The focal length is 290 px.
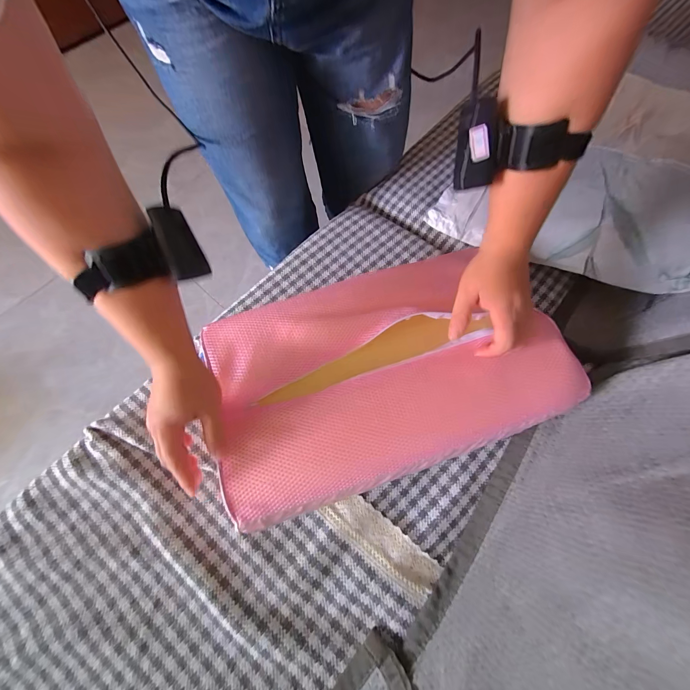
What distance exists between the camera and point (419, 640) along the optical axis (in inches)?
13.76

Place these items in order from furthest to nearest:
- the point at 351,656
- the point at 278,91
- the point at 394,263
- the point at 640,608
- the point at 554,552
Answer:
the point at 394,263 → the point at 278,91 → the point at 351,656 → the point at 554,552 → the point at 640,608

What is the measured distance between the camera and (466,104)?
673 mm

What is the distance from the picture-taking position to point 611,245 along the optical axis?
43.9cm

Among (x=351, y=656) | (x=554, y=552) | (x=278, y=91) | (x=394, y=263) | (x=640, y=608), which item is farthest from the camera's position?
(x=394, y=263)

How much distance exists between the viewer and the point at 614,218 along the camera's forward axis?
1.452 feet

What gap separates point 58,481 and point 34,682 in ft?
0.734

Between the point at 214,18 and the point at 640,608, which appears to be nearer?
the point at 640,608

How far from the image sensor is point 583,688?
220 millimetres

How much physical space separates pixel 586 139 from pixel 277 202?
42.2 cm

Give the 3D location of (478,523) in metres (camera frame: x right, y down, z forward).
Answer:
(0.180, 0.241, 0.397)

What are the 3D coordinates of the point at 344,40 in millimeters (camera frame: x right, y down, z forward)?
(-1, -393, 379)

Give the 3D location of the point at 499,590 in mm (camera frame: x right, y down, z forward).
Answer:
(166, 263, 315)

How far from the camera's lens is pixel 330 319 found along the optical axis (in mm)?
416

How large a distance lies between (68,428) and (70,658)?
795 millimetres

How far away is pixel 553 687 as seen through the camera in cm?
23.2

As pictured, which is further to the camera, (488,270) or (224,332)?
(224,332)

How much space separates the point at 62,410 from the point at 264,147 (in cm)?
104.6

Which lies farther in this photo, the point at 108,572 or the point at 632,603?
the point at 108,572

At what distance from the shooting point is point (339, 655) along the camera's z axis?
35.4cm

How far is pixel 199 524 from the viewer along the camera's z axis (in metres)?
0.405

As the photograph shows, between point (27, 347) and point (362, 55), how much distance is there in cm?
138.8

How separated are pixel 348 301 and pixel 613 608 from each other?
397mm
